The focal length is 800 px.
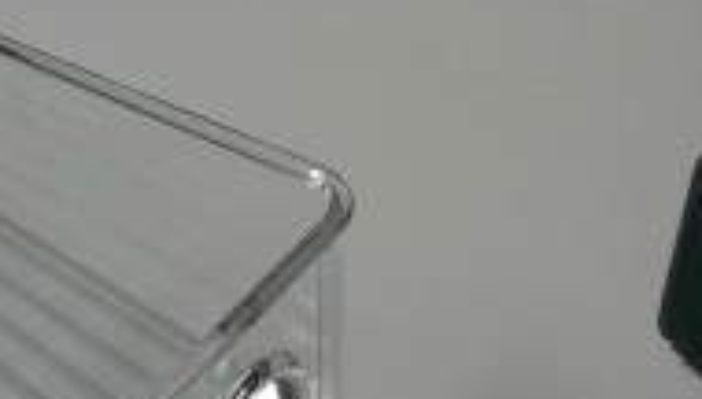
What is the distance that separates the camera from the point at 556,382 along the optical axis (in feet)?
0.62

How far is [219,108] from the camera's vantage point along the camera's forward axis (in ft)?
0.90

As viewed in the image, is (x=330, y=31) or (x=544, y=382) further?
(x=330, y=31)

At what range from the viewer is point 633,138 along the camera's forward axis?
0.833 feet

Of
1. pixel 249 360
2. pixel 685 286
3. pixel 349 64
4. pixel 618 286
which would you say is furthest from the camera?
pixel 349 64

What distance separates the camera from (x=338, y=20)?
0.31 meters

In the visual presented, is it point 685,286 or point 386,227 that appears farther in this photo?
point 386,227

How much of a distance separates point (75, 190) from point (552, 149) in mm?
147

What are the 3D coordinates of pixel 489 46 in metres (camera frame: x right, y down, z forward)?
(0.048, -0.054, 0.296)

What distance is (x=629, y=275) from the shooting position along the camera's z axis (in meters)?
0.21

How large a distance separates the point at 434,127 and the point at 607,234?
0.213 ft

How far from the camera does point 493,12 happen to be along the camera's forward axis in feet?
1.03

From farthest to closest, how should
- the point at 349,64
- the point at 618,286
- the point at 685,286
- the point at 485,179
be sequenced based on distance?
the point at 349,64
the point at 485,179
the point at 618,286
the point at 685,286

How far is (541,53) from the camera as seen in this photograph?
0.952 ft

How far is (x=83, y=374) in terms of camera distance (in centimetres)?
19.2

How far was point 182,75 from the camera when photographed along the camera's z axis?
29.1 centimetres

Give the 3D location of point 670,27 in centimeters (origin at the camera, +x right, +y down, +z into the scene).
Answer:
(11.0, -6.0, 29.9)

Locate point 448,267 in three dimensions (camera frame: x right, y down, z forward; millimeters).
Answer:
(25, 18, 217)

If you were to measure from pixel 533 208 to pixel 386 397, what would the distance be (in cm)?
7.5

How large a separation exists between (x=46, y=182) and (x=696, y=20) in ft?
0.76

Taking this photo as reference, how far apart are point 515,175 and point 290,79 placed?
3.50 inches

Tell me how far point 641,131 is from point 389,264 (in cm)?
9.4

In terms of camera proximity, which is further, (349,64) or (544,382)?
(349,64)
